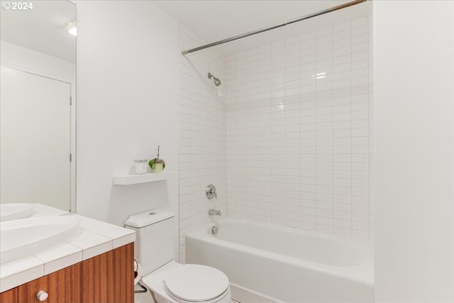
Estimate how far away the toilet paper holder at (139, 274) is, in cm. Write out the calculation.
Opposite edges: (135, 258), (137, 293)
Real size ≈ 23.5 cm
Size in pixels = sqrt((137 - 135)^2 + (293 - 258)^2) = 35 px
Focal length ≈ 220 px
Distance from the camera = focal length * real size / size in pixels = 220 * 23.5 / 35 = 147.7 cm
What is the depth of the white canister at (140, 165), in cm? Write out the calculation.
Opposite edges: (140, 159), (140, 173)
Real size ≈ 10.9 cm
Size in pixels = 173 - 159 = 14 px
Distance from the camera = focal length * real size / size in pixels = 220 * 10.9 / 14 = 171.3 cm
